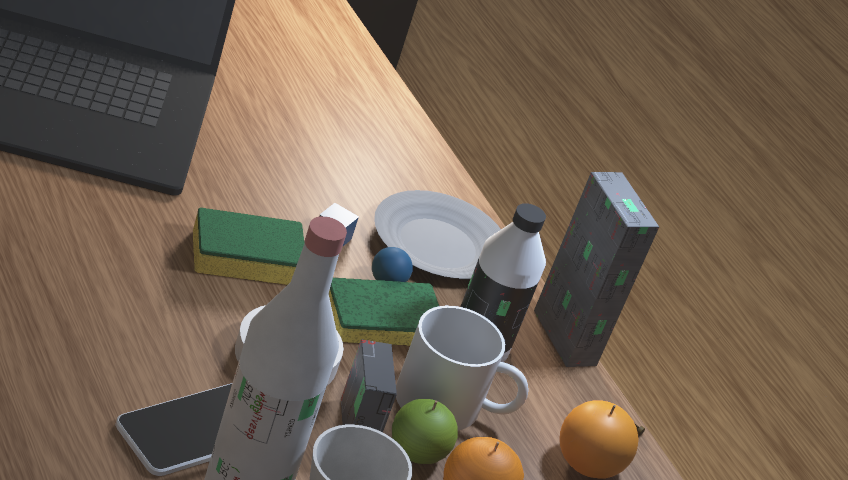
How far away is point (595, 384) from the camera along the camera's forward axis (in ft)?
5.98

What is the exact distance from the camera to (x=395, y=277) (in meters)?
1.83

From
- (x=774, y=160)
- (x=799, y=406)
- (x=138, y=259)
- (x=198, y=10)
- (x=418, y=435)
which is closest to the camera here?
(x=418, y=435)

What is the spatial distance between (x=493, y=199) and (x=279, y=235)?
158.0cm

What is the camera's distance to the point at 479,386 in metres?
1.68

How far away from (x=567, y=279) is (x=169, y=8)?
58.1 centimetres

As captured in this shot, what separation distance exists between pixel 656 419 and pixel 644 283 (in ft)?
1.24

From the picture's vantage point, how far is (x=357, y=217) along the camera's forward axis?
6.180 feet

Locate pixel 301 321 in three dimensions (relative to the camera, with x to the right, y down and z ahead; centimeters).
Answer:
(-9.8, 6.5, 141.8)

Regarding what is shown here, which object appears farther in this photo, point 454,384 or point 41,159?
point 41,159

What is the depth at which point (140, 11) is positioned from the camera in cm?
204.4

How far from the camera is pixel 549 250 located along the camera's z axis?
10.799 feet

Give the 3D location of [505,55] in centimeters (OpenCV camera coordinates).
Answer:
(17.6, -39.8, 382.8)

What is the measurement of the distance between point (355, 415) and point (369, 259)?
0.983ft

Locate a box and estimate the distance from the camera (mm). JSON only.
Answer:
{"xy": [595, 268], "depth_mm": 1779}

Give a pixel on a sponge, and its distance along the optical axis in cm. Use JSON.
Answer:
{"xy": [379, 309], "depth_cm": 178.1}

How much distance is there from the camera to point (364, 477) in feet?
5.12

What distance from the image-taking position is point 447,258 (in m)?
1.92

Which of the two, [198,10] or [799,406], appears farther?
[799,406]
